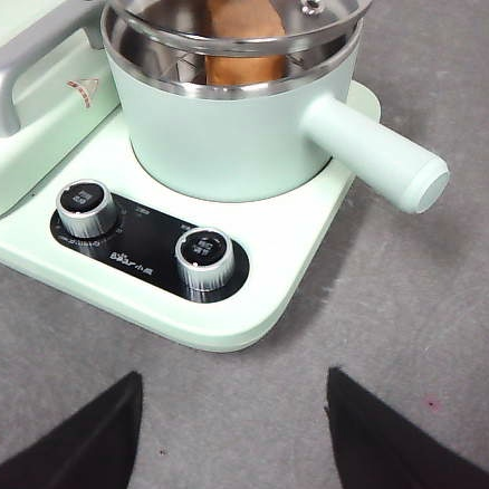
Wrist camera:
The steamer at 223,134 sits 0.282 m from the camera.
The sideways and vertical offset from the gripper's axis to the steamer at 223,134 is 0.005 m to the left and 0.039 m up.
